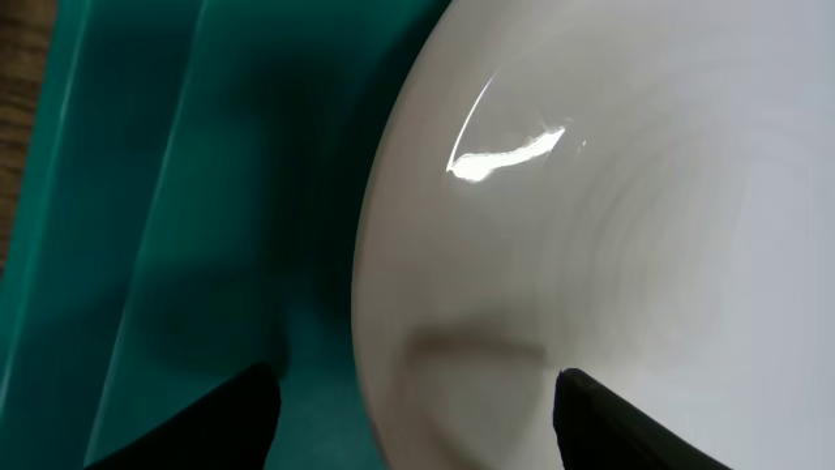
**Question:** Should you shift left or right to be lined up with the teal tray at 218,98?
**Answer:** left

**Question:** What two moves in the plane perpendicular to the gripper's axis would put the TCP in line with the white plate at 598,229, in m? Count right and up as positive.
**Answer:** [0.043, 0.031]

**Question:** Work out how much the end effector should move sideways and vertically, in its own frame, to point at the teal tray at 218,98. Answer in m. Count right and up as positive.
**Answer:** [-0.041, 0.059]

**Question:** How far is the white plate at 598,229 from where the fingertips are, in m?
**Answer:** 0.055

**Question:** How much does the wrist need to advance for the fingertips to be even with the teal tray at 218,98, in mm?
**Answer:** 22

